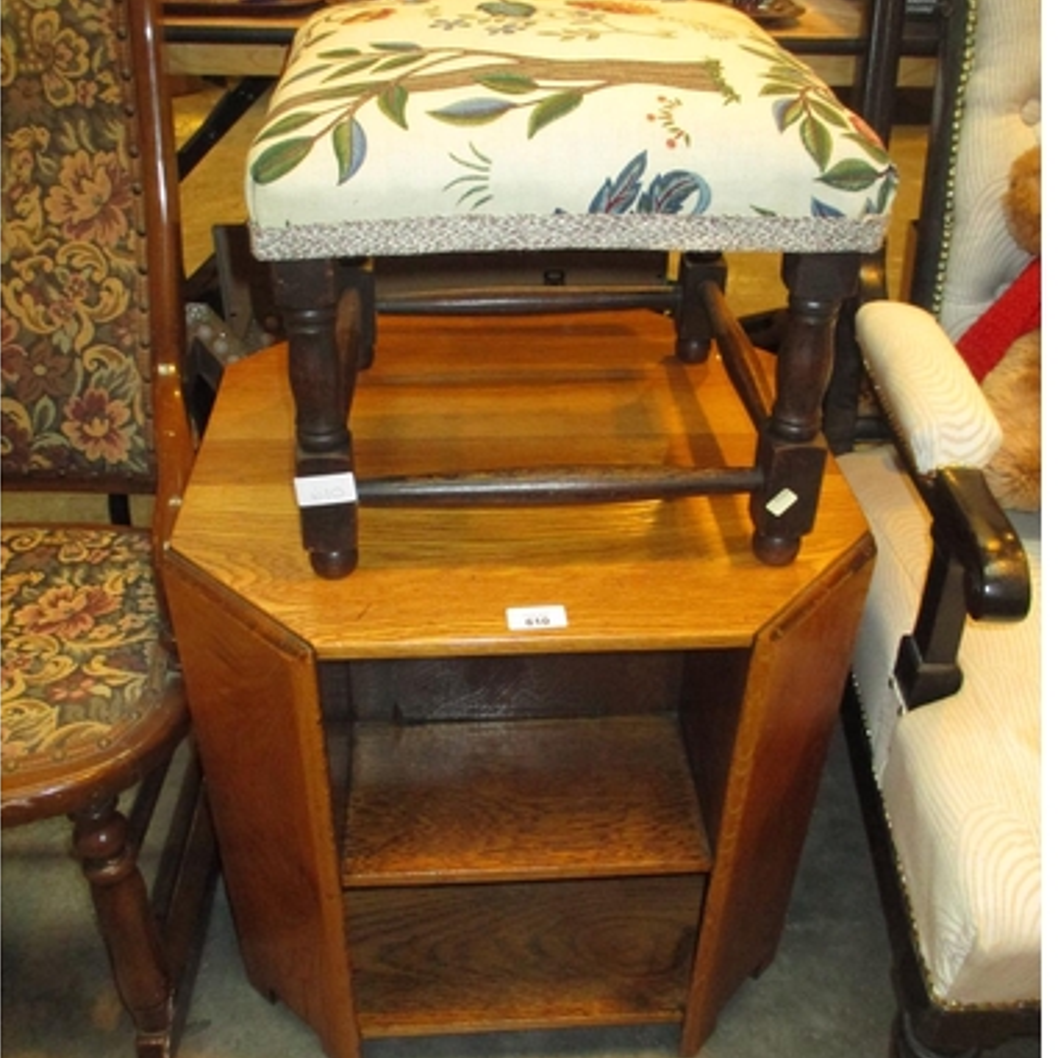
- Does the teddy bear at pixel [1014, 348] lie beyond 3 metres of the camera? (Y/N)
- N.
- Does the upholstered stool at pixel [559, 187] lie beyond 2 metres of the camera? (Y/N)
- N.
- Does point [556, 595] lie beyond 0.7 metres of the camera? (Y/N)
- Y.
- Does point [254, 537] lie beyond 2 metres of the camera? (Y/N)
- N.
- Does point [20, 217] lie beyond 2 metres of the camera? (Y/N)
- N.
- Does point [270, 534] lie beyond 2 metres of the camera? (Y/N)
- N.
